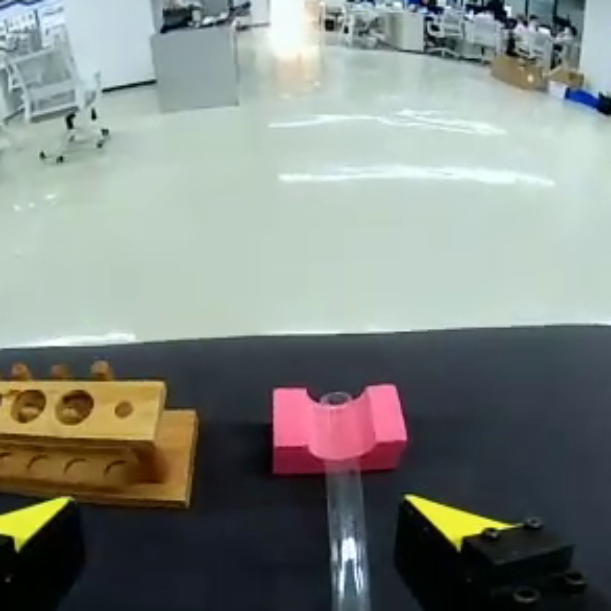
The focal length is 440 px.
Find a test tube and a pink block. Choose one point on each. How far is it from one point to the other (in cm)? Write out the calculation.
Test tube: at (349, 557), depth ~ 23.0 cm
Pink block: at (315, 436), depth ~ 25.8 cm
Offset in the image plane ~ 7.0 cm
Depth offset = 25.8 - 23.0 = 2.8 cm
Total distance = sqrt(offset in the image plane**2 + depth offset**2) = sqrt(7.0**2 + 2.8**2) = 7.5 cm
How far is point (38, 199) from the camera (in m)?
2.415
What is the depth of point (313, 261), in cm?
177.8
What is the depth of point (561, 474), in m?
0.247
